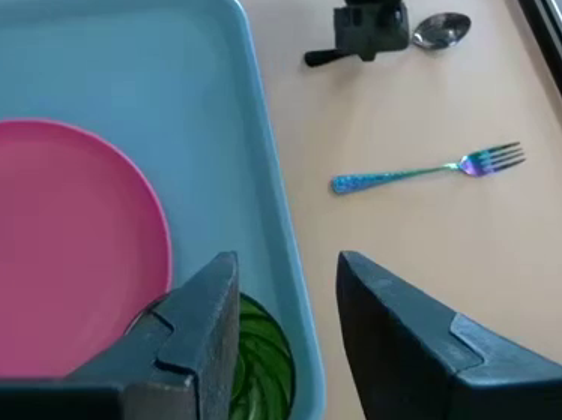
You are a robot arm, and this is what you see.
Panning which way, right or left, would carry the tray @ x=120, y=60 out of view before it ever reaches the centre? right
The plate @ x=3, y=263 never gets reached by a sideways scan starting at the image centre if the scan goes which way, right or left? right
